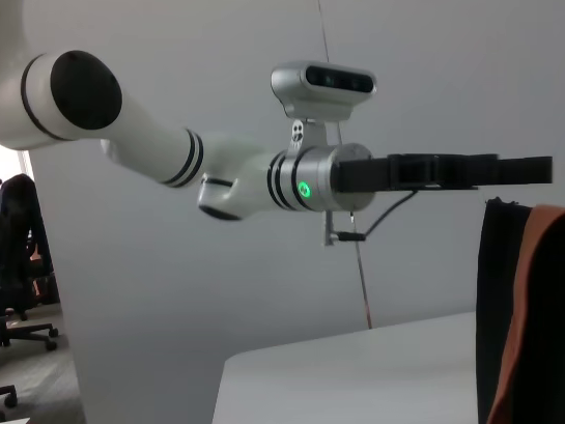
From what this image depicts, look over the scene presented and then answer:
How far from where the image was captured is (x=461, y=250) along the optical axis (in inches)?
33.10

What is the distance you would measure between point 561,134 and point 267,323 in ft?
1.521

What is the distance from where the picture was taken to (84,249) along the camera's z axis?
2.709ft

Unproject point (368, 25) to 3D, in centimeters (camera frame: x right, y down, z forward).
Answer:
(11.1, -24.1, 81.2)

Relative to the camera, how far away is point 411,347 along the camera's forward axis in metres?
0.715

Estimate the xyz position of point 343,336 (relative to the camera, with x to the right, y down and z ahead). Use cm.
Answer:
(7.8, 15.9, 79.9)

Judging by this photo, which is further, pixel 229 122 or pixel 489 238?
pixel 229 122

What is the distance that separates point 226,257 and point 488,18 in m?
0.463

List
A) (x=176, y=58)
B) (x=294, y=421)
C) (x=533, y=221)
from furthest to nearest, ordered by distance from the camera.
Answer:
(x=176, y=58) > (x=294, y=421) > (x=533, y=221)

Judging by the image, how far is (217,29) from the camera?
0.807m

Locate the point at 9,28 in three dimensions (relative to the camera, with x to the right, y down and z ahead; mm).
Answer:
(-184, -124, 432)

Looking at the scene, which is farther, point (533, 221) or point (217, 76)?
point (217, 76)

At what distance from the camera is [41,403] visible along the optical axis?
2.669 meters

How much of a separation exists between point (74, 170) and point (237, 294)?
0.266 metres

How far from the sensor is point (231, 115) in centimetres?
81.6

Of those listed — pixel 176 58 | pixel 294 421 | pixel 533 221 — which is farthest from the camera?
pixel 176 58

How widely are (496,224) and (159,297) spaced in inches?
22.25

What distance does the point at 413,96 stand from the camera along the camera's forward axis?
822 millimetres

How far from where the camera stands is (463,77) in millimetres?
821

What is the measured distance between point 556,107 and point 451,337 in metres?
0.342

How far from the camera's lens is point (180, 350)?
2.756 ft

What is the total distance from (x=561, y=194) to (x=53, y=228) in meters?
0.670

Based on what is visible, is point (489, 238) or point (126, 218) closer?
point (489, 238)
